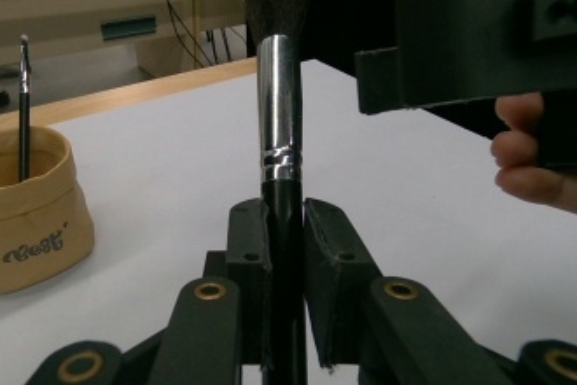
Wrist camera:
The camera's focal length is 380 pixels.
Question: Comparing closeness to the camera, which of these claims is accurate: the shiny silver ferrule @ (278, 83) is nearer or the tan cup is nearer?
Answer: the shiny silver ferrule is nearer

Question: To move the view from the shiny silver ferrule over to the tan cup, should the camera pan left or right?
Answer: left

Question: Is the left half of the image free of the tan cup?
Answer: no

